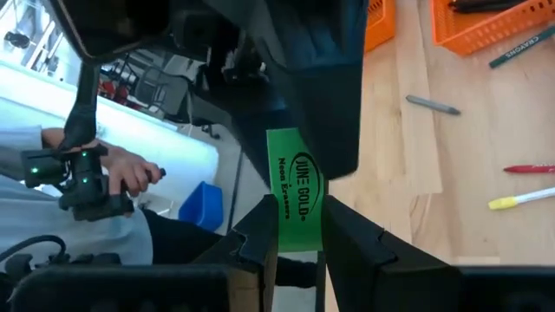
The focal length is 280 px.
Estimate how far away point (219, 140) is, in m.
3.22
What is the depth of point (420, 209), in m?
0.38
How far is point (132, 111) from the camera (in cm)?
265.6
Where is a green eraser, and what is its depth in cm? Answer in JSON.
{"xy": [295, 191], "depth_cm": 10.5}
